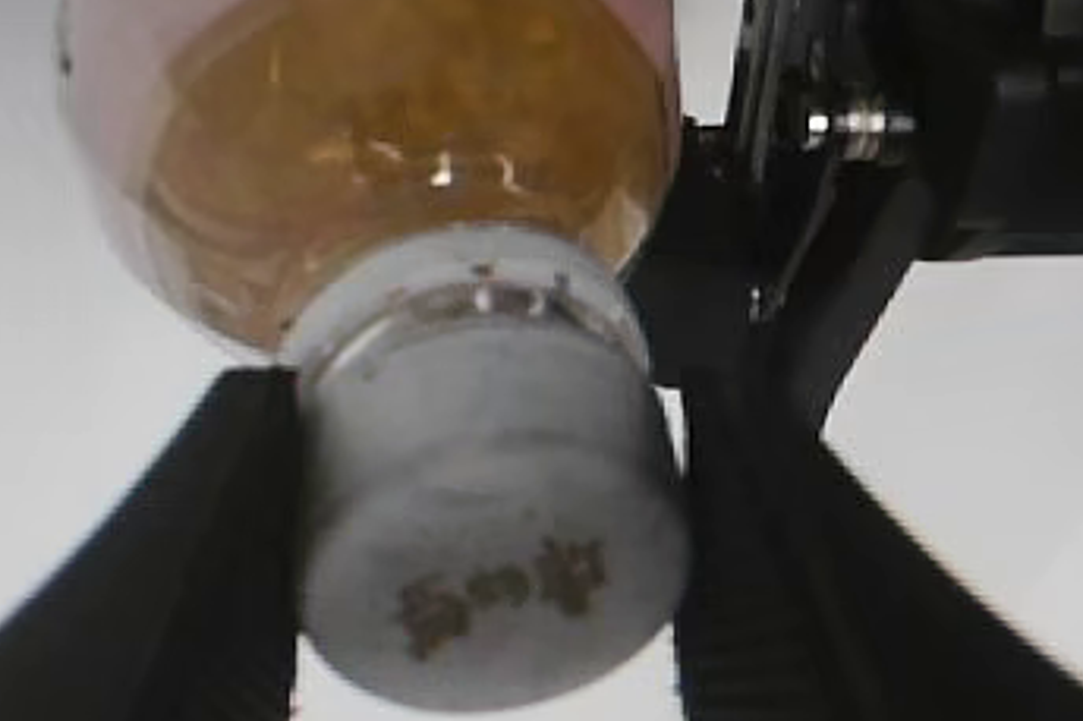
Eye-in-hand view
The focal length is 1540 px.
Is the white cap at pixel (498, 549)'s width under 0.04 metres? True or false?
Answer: true
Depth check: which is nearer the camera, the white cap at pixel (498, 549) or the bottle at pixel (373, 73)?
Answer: the white cap
